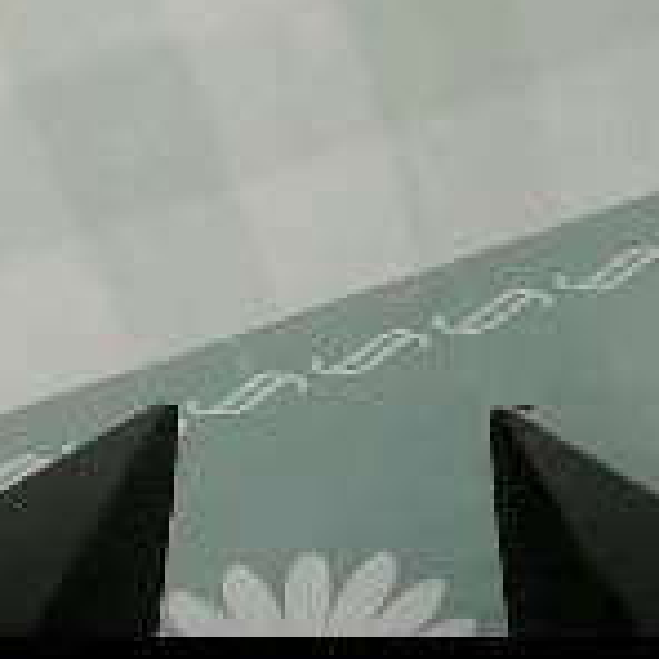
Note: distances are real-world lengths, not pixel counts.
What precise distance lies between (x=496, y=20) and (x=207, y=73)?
71 millimetres

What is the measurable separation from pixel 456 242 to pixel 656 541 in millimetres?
194

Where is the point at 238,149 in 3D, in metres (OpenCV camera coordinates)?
(-0.022, -0.044, 0.260)

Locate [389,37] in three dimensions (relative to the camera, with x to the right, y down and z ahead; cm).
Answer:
(1.4, -7.0, 25.3)

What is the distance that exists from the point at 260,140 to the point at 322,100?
0.059ft

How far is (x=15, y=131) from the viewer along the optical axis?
0.252 meters

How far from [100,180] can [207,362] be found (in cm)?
5.6

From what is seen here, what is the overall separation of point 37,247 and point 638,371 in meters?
0.166

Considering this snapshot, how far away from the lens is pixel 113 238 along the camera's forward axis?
0.266 metres

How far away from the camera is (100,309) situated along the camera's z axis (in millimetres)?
274

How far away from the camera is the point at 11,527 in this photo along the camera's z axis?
88 millimetres

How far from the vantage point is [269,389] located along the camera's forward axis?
0.289 m

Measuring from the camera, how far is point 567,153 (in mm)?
270

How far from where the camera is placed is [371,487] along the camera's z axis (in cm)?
30.6

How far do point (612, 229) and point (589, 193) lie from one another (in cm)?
1.2

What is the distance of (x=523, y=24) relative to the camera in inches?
10.03

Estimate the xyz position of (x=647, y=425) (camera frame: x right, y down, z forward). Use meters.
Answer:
(0.092, 0.028, 0.308)

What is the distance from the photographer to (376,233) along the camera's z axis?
274 millimetres
